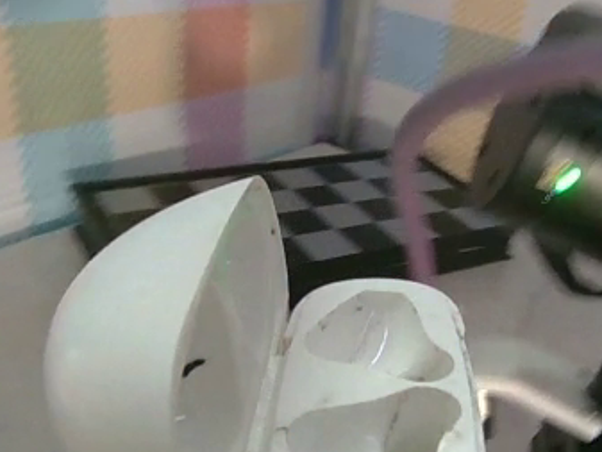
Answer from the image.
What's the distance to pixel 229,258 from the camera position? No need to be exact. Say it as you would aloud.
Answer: Seven centimetres
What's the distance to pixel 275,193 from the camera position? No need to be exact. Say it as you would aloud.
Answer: Sixty-three centimetres
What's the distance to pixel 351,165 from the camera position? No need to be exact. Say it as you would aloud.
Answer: Seventy-one centimetres
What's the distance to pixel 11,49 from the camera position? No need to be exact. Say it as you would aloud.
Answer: Fifty-seven centimetres
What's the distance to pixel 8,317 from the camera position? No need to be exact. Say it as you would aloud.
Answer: Fifty-one centimetres
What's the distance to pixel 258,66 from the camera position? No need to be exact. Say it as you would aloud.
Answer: Seventy-nine centimetres
